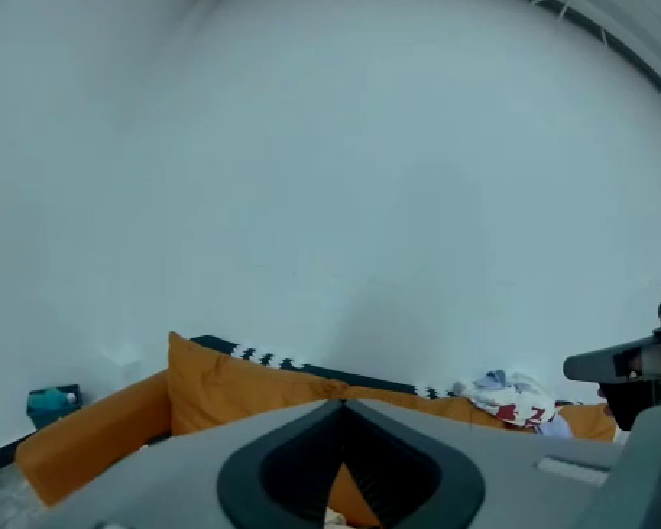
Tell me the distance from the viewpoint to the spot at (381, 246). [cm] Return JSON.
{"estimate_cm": 62.1}
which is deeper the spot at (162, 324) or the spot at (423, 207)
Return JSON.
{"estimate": "spot at (162, 324)"}
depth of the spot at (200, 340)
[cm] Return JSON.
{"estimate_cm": 69.9}
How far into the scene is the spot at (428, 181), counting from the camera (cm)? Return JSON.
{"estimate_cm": 59.6}
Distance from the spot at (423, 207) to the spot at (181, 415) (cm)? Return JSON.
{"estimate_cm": 92.9}
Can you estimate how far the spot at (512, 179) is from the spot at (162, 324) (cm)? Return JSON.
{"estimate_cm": 140.7}
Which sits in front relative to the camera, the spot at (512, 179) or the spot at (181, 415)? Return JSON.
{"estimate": "spot at (181, 415)"}
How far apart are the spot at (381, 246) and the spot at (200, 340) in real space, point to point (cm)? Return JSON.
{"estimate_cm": 70.9}
